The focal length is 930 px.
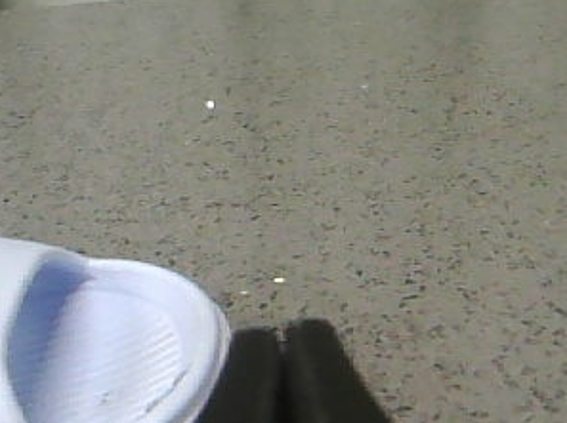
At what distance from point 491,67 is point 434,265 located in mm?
181

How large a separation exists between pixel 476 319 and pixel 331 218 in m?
0.078

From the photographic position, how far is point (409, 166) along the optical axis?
365 millimetres

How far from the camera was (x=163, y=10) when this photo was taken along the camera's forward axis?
0.597 m

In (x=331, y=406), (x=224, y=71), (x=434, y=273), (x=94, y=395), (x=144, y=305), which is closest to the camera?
(x=331, y=406)

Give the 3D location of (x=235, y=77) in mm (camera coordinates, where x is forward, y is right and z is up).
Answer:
(474, -24, 69)

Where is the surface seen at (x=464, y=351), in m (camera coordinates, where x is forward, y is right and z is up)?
(0.263, 0.050, -0.039)

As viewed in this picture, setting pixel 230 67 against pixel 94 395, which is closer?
pixel 94 395

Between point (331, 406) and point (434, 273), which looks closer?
point (331, 406)

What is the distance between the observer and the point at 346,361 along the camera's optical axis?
103 mm

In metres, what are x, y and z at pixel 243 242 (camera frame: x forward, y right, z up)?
(0.326, -0.014, -0.011)

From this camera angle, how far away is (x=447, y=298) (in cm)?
28.6

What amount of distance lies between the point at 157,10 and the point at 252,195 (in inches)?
11.03

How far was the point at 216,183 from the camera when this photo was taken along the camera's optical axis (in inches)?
14.51

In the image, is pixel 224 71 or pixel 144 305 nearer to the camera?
pixel 144 305

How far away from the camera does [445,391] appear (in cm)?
25.0

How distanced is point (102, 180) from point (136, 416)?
0.182 metres

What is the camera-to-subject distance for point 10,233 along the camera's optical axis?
1.150 feet

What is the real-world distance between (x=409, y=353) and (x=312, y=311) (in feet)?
0.117

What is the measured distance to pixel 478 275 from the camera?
0.295m

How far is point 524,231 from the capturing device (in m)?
0.316

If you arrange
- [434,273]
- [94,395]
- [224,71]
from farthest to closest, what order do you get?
[224,71] → [434,273] → [94,395]
